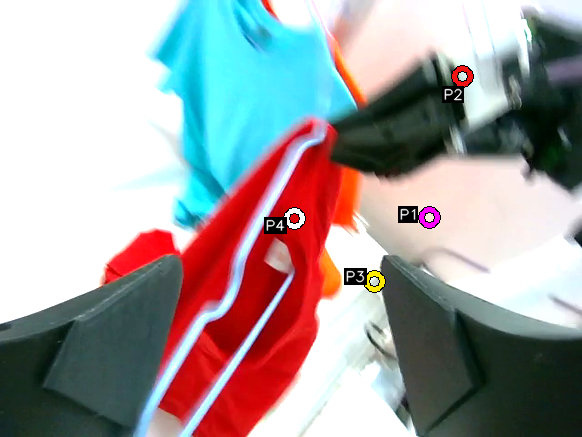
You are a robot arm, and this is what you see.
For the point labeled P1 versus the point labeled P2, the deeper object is the point labeled P1.
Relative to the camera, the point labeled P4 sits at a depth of 29.7cm.
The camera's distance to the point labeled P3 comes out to 79.4cm.
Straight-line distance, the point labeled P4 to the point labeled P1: 62.5cm.
